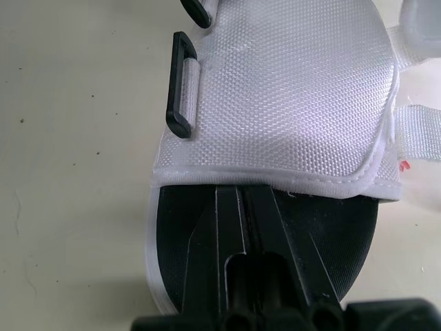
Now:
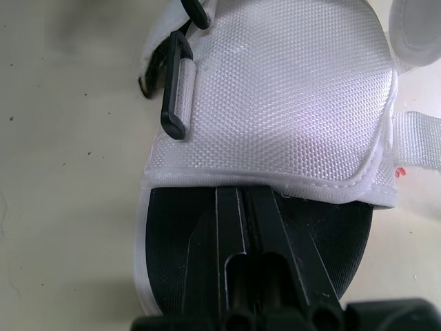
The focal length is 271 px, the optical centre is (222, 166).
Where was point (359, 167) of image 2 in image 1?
[362, 163]
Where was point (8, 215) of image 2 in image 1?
[21, 214]
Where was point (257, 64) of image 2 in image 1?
[261, 61]
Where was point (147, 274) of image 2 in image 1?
[158, 269]
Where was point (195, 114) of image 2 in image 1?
[200, 112]
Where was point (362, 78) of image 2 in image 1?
[364, 73]
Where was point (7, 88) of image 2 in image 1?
[16, 91]
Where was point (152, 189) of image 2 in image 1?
[161, 188]
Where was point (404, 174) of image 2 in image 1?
[408, 167]
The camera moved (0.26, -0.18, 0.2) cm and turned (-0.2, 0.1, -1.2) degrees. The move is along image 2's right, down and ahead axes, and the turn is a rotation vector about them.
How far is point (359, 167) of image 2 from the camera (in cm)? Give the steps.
Match in image 1: (362, 163)
Lens distortion: small
Without the rotation = (362, 163) rotated by (0.2, -0.1, 1.2) degrees = (361, 165)
Parallax in x = 361 - 359 = 2 px, too small to triangulate
Depth by eye ≈ 9.3 cm
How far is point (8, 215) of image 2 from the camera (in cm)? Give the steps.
Match in image 1: (21, 214)
Lens distortion: small
Without the rotation = (21, 214) rotated by (0.2, -0.1, 1.2) degrees = (19, 209)
Parallax in x = 19 - 8 = 11 px
Pixels from centre = 19 - 222 = -203 px
Depth = (focal length · move right - pixels from centre · move ahead) / parallax = (271 · 0.26 - (-203) · 0.2) / 11 = (70.46 - (-40.6)) / 11 = 111.06 / 11 = 10.1 cm
